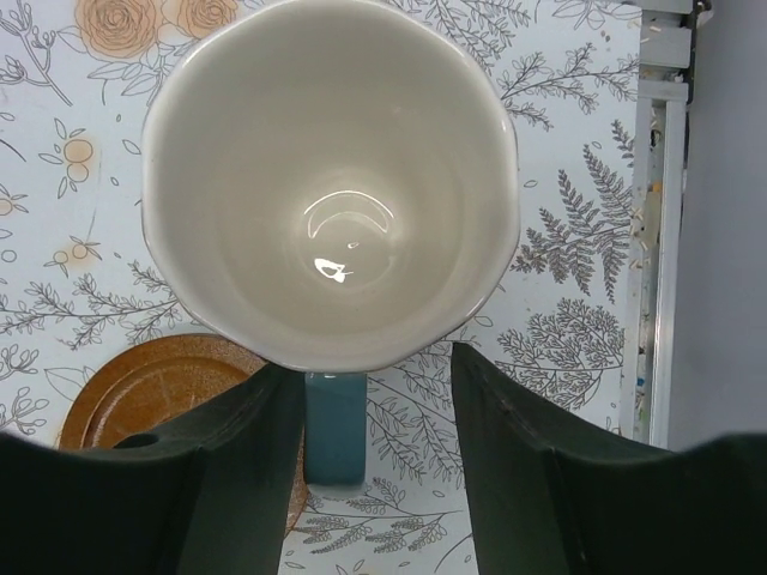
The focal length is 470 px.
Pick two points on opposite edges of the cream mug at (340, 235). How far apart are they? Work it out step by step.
Actual span ≈ 7.9 cm
Edges: (152, 107), (464, 320)
Span in the image = sqrt((464 - 152)^2 + (320 - 107)^2) = 378 px
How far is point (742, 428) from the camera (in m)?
0.215
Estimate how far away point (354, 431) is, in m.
0.123
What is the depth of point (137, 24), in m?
0.218
